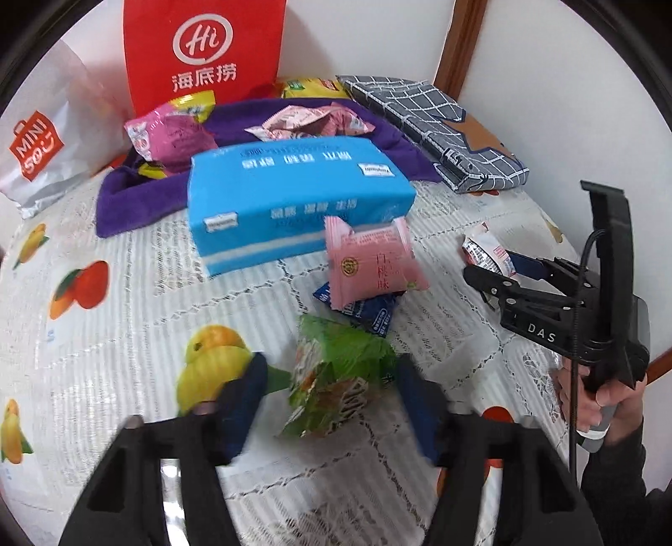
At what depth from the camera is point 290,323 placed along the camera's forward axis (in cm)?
16.2

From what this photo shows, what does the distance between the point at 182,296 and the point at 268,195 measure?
9.2 cm

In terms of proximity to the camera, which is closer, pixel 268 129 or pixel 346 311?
pixel 346 311

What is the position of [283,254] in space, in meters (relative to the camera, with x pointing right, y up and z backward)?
(-0.035, 0.027, -0.183)

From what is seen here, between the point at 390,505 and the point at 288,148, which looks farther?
the point at 288,148

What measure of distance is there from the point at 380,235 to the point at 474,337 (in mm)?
105

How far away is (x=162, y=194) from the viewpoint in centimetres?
17.8

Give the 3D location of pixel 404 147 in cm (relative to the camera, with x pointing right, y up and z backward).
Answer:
(8.6, 16.9, -25.9)

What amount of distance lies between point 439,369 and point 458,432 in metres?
0.096

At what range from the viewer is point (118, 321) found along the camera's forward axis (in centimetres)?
14.0

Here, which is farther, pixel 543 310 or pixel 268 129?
pixel 268 129

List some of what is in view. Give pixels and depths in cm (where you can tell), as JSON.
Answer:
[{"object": "pink peach packet", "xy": [374, 265], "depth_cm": 14.5}, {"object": "white packet", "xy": [487, 252], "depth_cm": 20.4}, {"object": "red bag", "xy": [202, 51]}, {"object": "white bag", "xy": [42, 147]}, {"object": "blue tissue pack", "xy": [294, 198], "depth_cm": 14.4}, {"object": "green snack packet", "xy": [340, 378], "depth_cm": 9.9}]

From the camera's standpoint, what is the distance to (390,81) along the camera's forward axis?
1.293 feet

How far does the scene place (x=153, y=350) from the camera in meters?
0.136

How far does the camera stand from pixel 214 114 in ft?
0.936

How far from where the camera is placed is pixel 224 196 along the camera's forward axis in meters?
0.136

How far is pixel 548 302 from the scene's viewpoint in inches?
5.04

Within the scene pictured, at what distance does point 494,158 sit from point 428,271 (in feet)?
1.070
